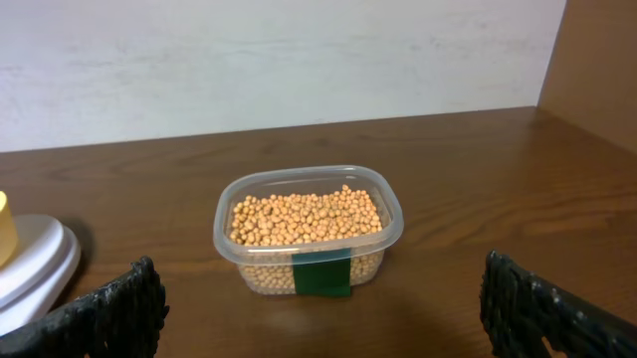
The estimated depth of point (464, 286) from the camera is 0.289 meters.
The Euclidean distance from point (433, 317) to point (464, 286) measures 0.047 meters.
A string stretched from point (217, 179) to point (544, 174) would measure 0.458 meters.
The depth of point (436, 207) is 0.387 meters.
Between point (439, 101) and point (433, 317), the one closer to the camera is point (433, 317).
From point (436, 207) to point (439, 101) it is 0.319 meters.
